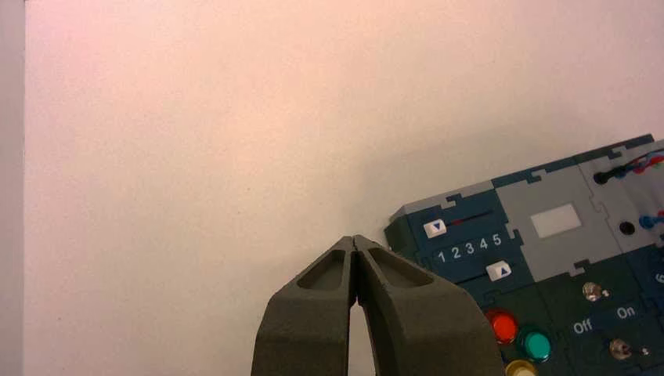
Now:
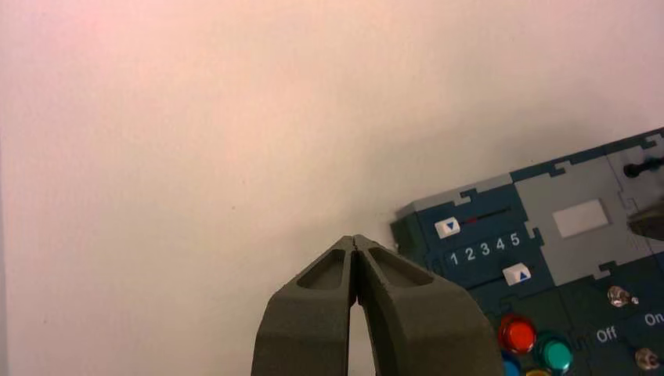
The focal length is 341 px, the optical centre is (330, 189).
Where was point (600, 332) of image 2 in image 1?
[577, 324]
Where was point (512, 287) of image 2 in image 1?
[495, 282]
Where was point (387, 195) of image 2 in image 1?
[381, 203]
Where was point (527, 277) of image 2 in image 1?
[508, 273]
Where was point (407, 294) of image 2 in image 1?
on the gripper
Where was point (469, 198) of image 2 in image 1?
[454, 202]
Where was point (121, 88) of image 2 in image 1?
[137, 106]
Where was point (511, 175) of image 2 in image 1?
[493, 181]
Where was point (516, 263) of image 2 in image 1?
[498, 261]
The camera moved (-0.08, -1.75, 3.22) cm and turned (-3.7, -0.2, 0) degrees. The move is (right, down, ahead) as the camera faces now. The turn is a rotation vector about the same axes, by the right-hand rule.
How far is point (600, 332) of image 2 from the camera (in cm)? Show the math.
Match in image 1: (577, 324)
Lens distortion: small
With the camera's turn undone = (577, 324) rotated by (3.7, 0.2, 0) degrees = (573, 299)
Shift in y = 299 - 332 = -33 px
Pixels from centre = 299 - 189 = 110 px
Depth = (focal length · move down - pixels from centre · move ahead) / shift = (341 · (-1.75) - 110 · 3.22) / (-33) = (-596.75 - 354.2) / (-33) = -950.95 / (-33) = 28.8 cm
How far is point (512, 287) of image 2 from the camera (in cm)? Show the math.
Match in image 1: (495, 282)
Lens distortion: small
With the camera's turn undone = (495, 282) rotated by (3.7, 0.2, 0) degrees = (494, 259)
Shift in y = 259 - 287 = -28 px
Pixels from centre = 259 - 189 = 70 px
Depth = (focal length · move down - pixels from centre · move ahead) / shift = (341 · (-1.75) - 70 · 3.22) / (-28) = (-596.75 - 225.4) / (-28) = -822.15 / (-28) = 29.4 cm
